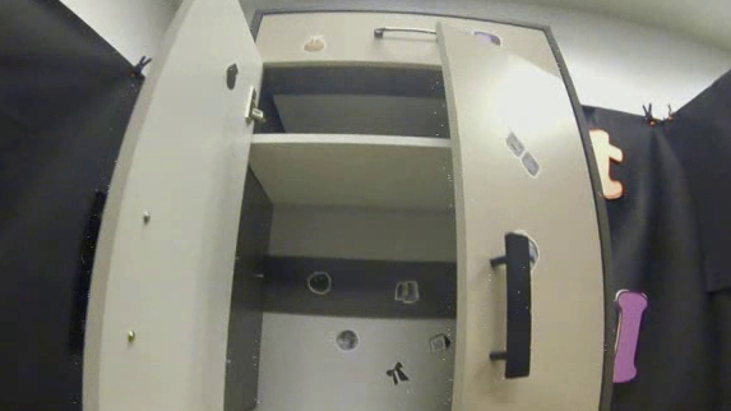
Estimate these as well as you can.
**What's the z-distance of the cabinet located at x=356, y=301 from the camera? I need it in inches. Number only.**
27.9

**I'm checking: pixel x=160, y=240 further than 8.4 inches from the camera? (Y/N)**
Y.

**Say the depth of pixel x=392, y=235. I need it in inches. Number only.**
29.8

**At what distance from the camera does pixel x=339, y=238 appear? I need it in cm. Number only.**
75.2

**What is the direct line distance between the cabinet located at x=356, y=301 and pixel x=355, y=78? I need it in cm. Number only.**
43.7

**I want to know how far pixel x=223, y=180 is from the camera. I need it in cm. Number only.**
43.5

